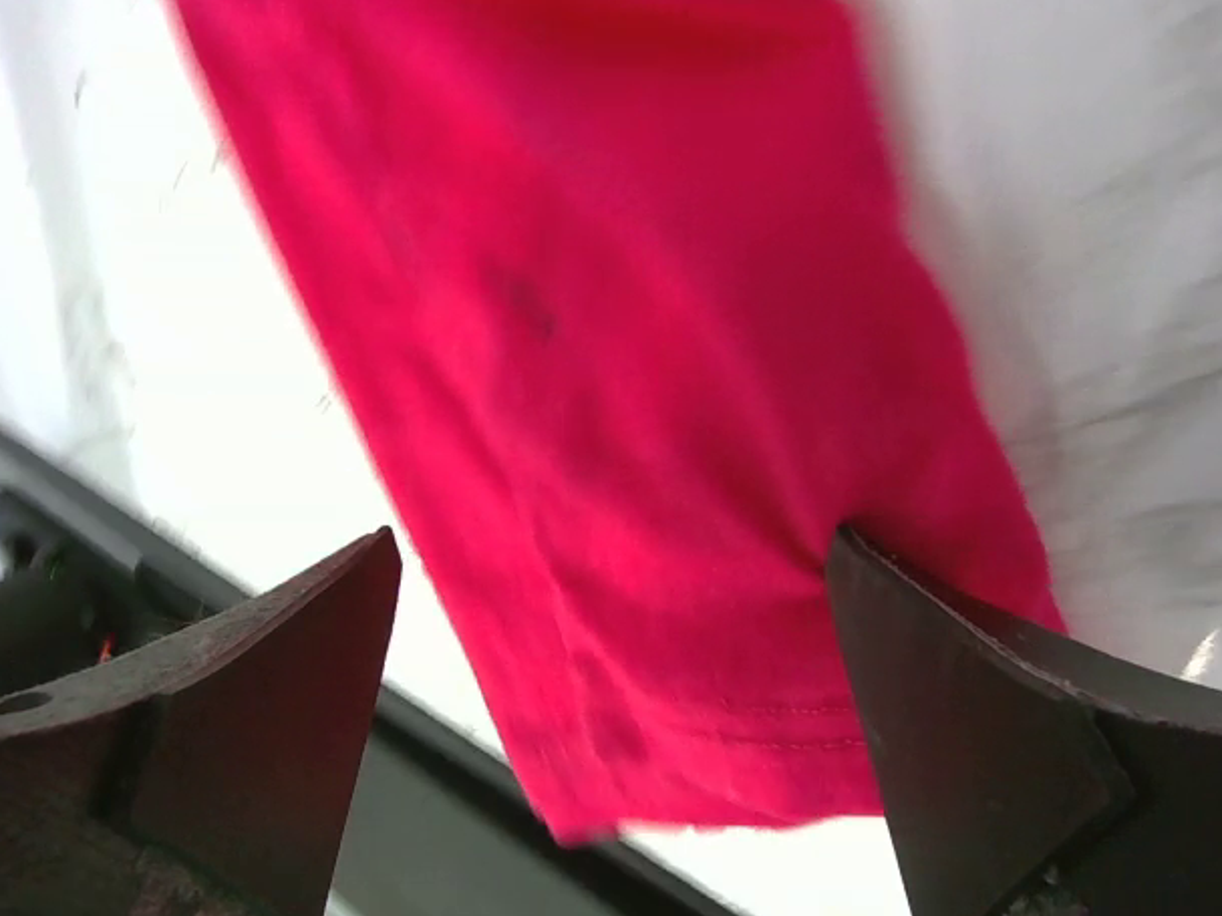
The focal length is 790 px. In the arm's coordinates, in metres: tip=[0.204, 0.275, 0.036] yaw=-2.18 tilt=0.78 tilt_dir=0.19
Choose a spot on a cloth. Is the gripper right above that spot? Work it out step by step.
Cloth: at (578, 196)
Spot straight below the gripper: (664, 515)
Error right in the picture ≈ -0.019 m
Error up in the picture ≈ 0.062 m
Picture right, in the arm's axes = (cos(yaw), sin(yaw)) = (cos(-2.18), sin(-2.18)) = (-0.572, -0.820)
Picture up, in the arm's axes = (-sin(yaw), cos(yaw)) = (0.820, -0.572)
Move = error right × picture right + error up × picture up = -0.019 × (-0.572, -0.820) + 0.062 × (0.820, -0.572) = (0.062, -0.020) m
Target = tip + move = (0.204, 0.275) + (0.062, -0.020) = (0.266, 0.255) m
Length of the move = √(0.062² + (-0.020)²) = 0.065 m
Lined up (within 0.02 m)? 0.065 ≥ 0.02, so no
